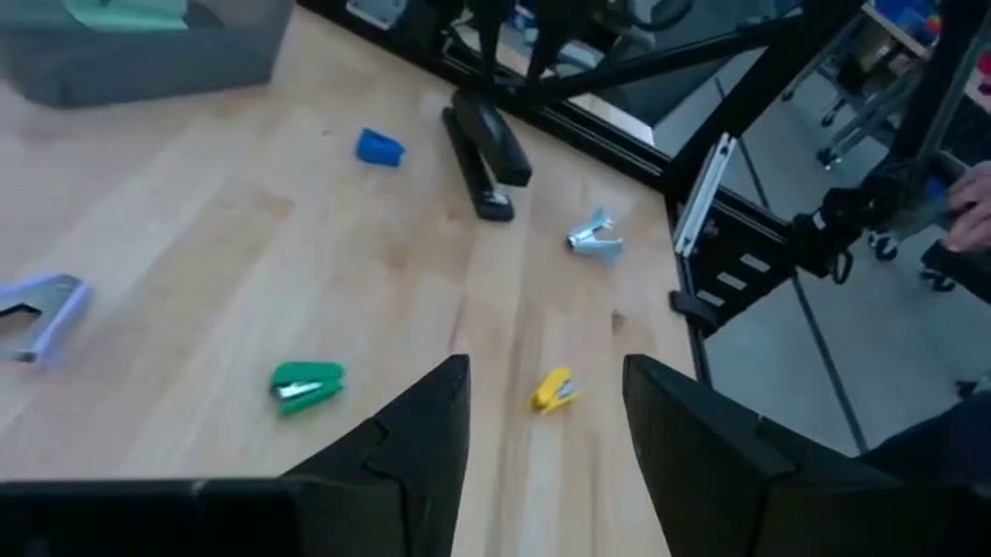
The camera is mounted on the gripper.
Q: If you were aiming the camera, would you swing it left or right to put the grey bin located at (73, 67) dead centre?
A: Left.
Q: Which side of the purple staple remover is its far side from the gripper, left or right, as the camera sees it?
A: Left.
Q: Is the purple staple remover closer to the image's left edge than to its right edge?
A: Yes.
